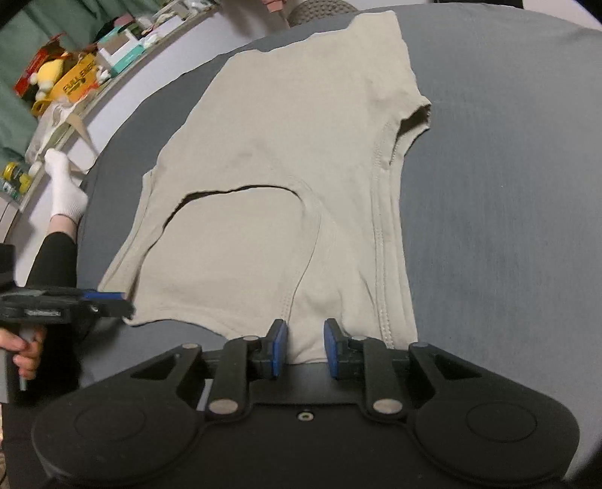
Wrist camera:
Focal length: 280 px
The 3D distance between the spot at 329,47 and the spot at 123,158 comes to 47.5 cm.
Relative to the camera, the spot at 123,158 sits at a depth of 49.3 cm.
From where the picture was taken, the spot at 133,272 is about 24.5 cm away.
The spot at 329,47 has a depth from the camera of 30.9 cm.
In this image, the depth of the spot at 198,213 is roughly 24.1 cm.
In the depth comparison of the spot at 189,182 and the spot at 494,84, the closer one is the spot at 494,84.
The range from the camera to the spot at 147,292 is 23.3 cm.
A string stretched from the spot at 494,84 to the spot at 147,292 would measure 39.6 cm.
